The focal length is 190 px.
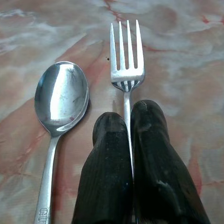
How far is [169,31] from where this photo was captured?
0.205m

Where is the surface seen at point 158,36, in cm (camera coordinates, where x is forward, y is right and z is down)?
(20.0, 4.9, -8.1)

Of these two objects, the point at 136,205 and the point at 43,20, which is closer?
the point at 136,205

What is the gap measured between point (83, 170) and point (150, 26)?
0.638 ft

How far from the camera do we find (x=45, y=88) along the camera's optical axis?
13.5 cm

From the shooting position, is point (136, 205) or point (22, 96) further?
point (22, 96)

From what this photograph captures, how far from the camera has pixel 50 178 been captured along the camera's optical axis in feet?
0.359

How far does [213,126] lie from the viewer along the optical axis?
13.1 centimetres

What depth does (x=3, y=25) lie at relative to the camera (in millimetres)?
225

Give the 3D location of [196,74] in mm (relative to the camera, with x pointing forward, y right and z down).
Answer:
(163, 73, -33)

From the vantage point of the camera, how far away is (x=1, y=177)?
115 mm

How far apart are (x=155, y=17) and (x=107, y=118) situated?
17.9 centimetres

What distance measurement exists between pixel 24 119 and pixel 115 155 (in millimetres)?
100

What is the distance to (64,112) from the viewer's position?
0.411 ft

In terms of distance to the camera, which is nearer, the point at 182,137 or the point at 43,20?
the point at 182,137

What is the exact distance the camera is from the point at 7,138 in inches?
5.13

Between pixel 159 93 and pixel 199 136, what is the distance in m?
0.045

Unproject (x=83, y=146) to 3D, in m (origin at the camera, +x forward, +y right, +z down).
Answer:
(0.124, -0.019, 0.023)

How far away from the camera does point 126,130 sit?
0.289 feet

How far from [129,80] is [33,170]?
85 mm

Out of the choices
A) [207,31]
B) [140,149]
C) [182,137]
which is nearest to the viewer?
[140,149]

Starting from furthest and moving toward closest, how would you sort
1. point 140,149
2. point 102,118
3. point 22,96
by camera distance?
1. point 22,96
2. point 102,118
3. point 140,149

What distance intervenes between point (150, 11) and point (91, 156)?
22.4 cm
